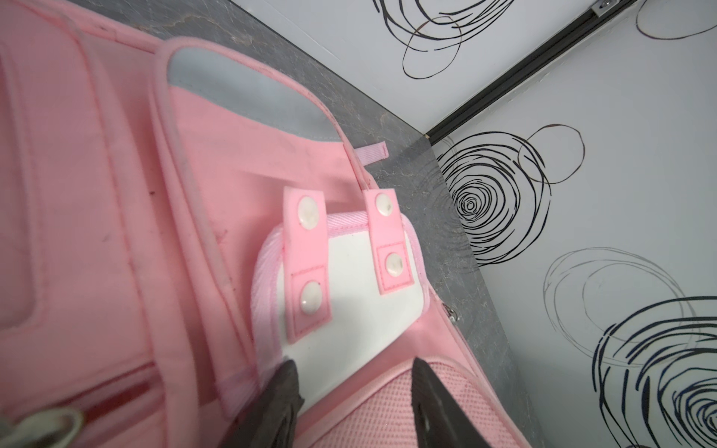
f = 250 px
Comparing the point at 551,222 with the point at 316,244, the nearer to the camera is the point at 316,244.
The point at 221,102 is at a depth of 13.8 cm.
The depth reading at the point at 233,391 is 9.2 cm.
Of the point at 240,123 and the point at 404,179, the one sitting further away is the point at 404,179.
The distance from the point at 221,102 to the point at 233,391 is 13.2 cm.
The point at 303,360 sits 10.0 cm from the camera.
